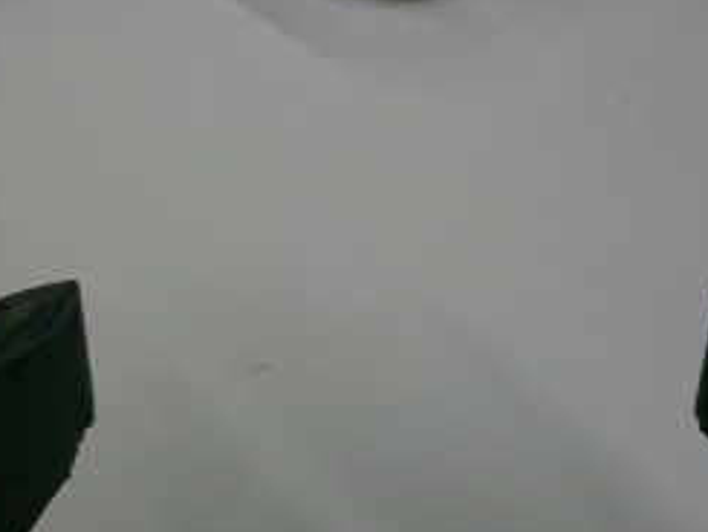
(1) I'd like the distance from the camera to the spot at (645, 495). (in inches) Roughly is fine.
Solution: 7 in.
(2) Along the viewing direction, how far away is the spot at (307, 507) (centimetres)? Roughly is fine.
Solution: 16 cm.
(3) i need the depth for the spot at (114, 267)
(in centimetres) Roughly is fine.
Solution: 20 cm.
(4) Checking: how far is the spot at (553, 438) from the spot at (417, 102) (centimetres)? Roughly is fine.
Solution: 16 cm.
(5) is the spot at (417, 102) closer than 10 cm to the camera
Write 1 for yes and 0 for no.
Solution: 0
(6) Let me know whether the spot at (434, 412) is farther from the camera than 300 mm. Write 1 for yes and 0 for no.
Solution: 0
